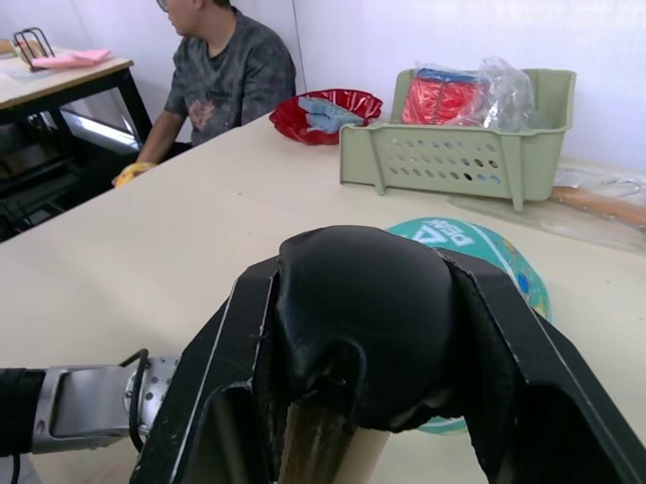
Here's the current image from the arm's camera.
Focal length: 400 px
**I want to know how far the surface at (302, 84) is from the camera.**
About 41.8 inches from the camera.

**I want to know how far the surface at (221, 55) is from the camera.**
About 45.9 inches from the camera.

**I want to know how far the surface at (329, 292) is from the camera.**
About 2.6 inches from the camera.

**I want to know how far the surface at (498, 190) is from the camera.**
About 20.8 inches from the camera.

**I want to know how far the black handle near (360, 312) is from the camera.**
About 2.5 inches from the camera.

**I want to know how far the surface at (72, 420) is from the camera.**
About 11.0 inches from the camera.

